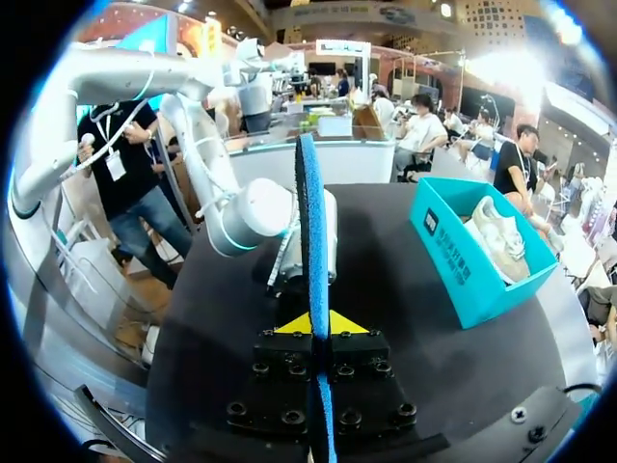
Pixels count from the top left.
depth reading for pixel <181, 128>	31 cm
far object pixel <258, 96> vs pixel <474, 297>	pixel <258, 96>
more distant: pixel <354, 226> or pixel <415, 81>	pixel <415, 81>
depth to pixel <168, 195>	126 cm
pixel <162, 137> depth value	89 cm
